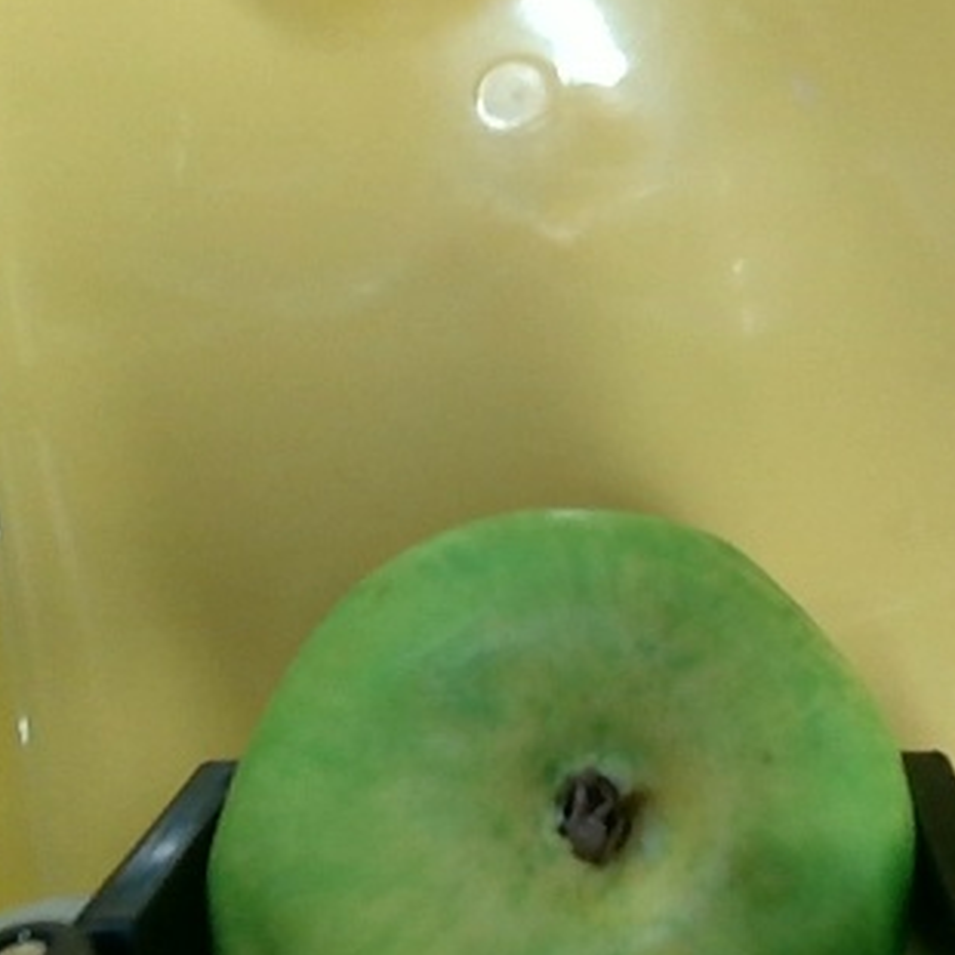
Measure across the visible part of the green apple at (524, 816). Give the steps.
Real size ≈ 7.0 cm
Endpoints: (223, 816), (910, 816)
Size in the image = 910 - 223 = 687 px
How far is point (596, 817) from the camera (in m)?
0.110
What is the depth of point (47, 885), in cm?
17.8
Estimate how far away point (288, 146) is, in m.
0.223
